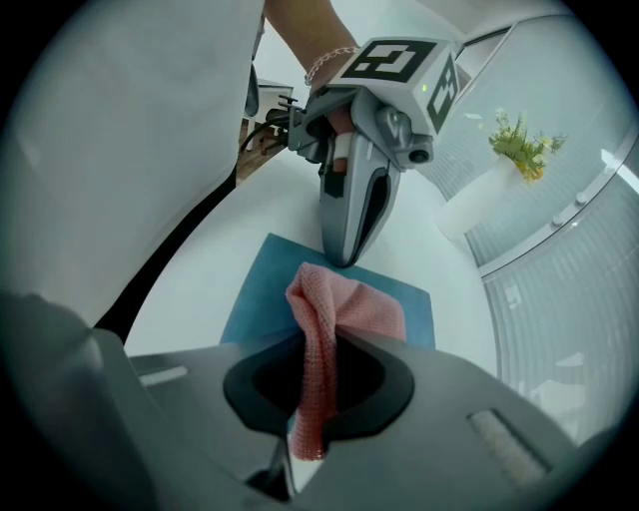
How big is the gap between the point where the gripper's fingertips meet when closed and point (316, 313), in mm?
16

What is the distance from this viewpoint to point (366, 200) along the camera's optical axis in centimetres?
11.0

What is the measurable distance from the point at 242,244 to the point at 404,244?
0.731ft

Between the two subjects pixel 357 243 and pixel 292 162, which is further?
pixel 292 162

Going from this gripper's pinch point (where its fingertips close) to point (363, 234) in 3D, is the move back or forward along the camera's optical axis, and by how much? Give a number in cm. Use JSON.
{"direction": "forward", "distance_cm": 2.4}

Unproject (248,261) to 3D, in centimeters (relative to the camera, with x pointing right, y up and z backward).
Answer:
(-6.3, -1.0, -12.3)

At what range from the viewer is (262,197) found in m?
0.17

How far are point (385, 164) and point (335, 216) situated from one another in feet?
0.21

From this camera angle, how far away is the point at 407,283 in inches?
6.93

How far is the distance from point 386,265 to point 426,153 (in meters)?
0.13

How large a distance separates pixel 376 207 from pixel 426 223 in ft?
0.83

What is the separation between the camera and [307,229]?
0.16 m

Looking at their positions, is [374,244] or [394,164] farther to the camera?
[374,244]

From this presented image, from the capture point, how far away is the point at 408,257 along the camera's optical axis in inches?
8.06

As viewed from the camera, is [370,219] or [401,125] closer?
[401,125]

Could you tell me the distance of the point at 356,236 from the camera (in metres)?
0.12

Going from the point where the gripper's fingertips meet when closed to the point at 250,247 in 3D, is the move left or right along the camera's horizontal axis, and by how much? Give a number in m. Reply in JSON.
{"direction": "left", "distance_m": 0.058}

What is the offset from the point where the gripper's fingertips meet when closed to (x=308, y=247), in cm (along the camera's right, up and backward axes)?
(-0.6, 5.7, -4.5)

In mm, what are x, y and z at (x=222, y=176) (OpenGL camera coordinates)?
(-129, 97, -165)

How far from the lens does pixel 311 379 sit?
84 millimetres

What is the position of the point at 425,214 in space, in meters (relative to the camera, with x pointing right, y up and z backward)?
(0.262, 0.091, -0.327)

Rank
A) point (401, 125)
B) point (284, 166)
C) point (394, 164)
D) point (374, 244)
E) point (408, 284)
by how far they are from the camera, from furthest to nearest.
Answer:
point (284, 166), point (374, 244), point (408, 284), point (394, 164), point (401, 125)

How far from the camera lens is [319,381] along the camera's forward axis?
8.3 cm

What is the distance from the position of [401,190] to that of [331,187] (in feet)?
1.08

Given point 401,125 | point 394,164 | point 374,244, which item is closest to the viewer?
point 401,125

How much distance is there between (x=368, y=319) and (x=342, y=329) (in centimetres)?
2.8

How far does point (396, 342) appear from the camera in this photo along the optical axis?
7.3 centimetres
